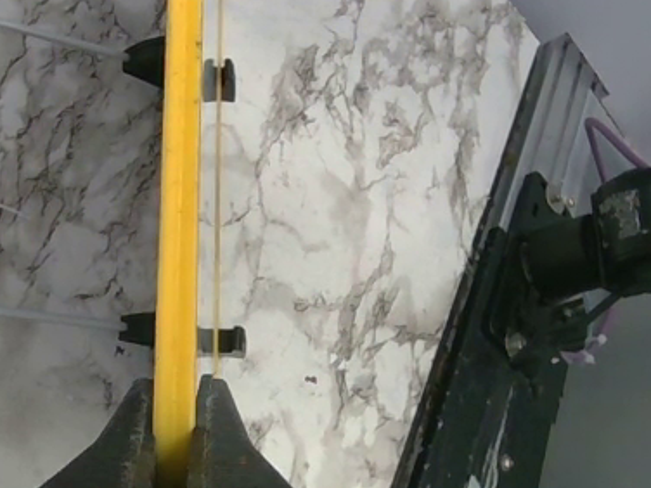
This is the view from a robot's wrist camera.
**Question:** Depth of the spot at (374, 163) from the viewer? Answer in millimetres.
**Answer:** The spot at (374, 163) has a depth from the camera of 576 mm.

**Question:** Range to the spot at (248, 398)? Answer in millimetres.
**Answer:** Measured from the camera, the spot at (248, 398) is 428 mm away.

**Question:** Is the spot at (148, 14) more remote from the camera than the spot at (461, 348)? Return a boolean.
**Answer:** False

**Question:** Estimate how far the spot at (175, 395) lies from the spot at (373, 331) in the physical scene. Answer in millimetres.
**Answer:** A string stretched from the spot at (373, 331) to the spot at (175, 395) would measure 417 mm.

